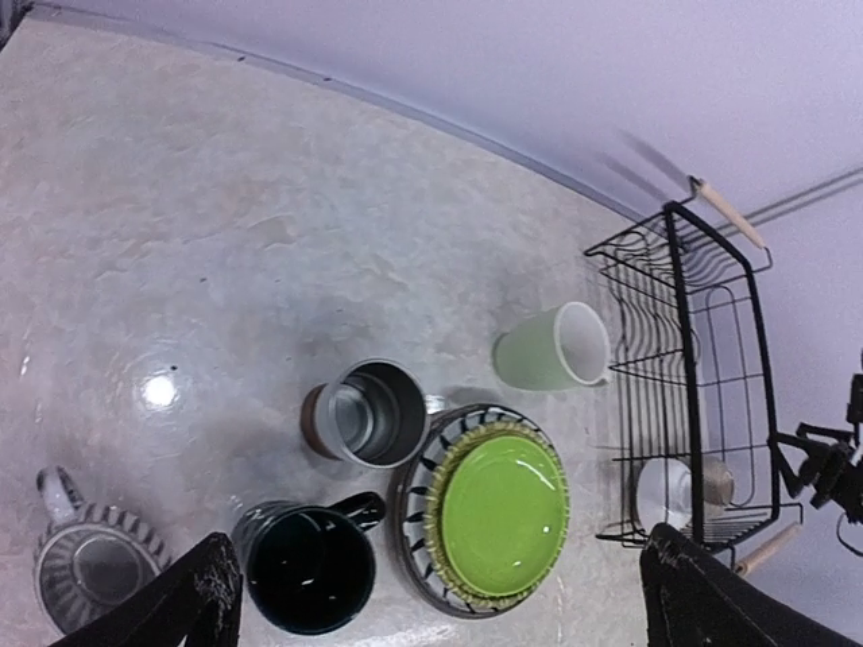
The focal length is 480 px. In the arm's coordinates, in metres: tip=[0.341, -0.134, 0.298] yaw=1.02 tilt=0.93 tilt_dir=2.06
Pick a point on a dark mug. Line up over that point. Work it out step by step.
Dark mug: pixel (306, 558)
Where the gripper would land: (223, 492)
Offset right in the picture: about 0.054 m
Offset up in the picture: about -0.046 m
Picture right, in the arm's axes = (cos(yaw), sin(yaw)) = (cos(1.02), sin(1.02)) = (0.523, 0.852)
Picture up, in the arm's axes = (-sin(yaw), cos(yaw)) = (-0.852, 0.523)
Move = offset right * picture right + offset up * picture up = 0.054 * (0.523, 0.852) + (-0.046) * (-0.852, 0.523) = (0.067, 0.022) m
Goal = tip + move = (0.341, -0.134) + (0.067, 0.022) = (0.408, -0.112) m
Distance to move = sqrt(0.067^2 + 0.022^2) = 0.071 m
Lined up already (within 0.02 m)? 0.071 >= 0.02, so no
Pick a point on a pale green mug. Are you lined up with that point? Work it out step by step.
Pale green mug: pixel (558, 351)
Where the gripper would land: (223, 492)
Offset right in the picture: about 0.261 m
Offset up in the picture: about 0.122 m
Picture right, in the arm's axes = (cos(yaw), sin(yaw)) = (cos(1.02), sin(1.02)) = (0.523, 0.852)
Picture up, in the arm's axes = (-sin(yaw), cos(yaw)) = (-0.852, 0.523)
Move = offset right * picture right + offset up * picture up = 0.261 * (0.523, 0.852) + 0.122 * (-0.852, 0.523) = (0.033, 0.286) m
Goal = tip + move = (0.341, -0.134) + (0.033, 0.286) = (0.374, 0.152) m
Distance to move = sqrt(0.033^2 + 0.286^2) = 0.288 m
Lined up (within 0.02 m)? 0.288 >= 0.02, so no
